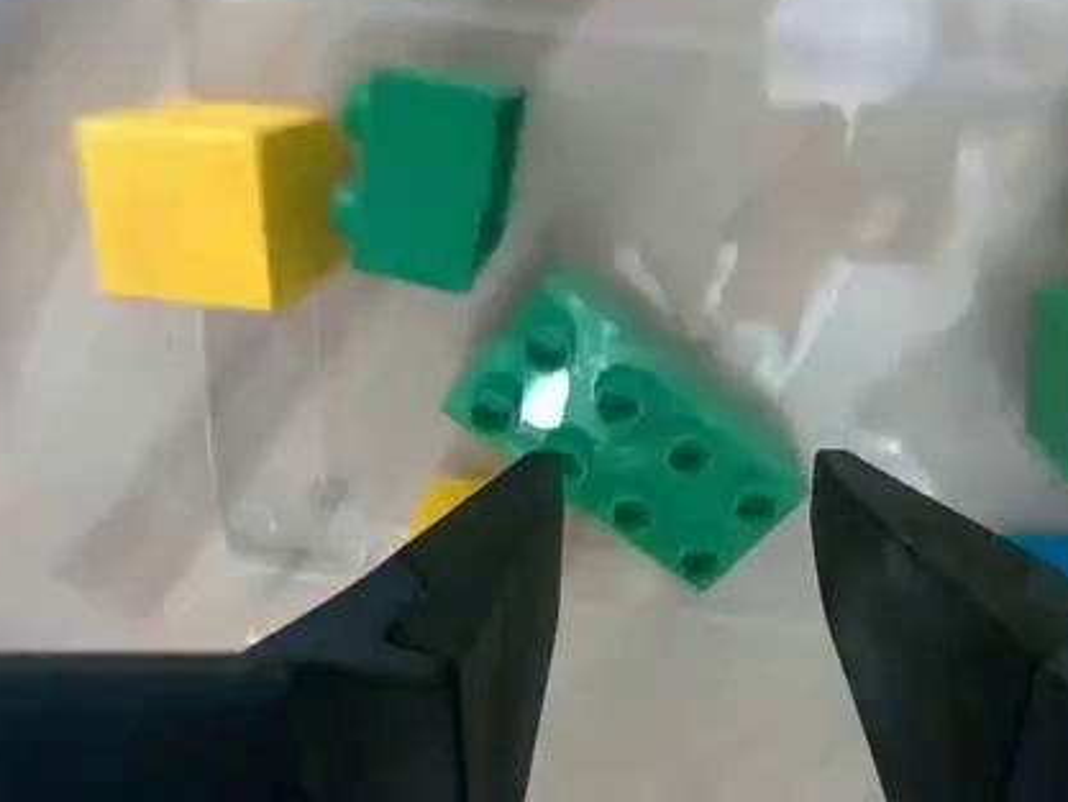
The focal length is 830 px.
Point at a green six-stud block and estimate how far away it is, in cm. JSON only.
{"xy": [628, 434], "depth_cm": 13.8}
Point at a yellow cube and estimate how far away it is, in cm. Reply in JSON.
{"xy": [203, 203], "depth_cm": 12.4}
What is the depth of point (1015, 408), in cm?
16.8
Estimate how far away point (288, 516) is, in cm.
18.7
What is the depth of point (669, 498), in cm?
14.1
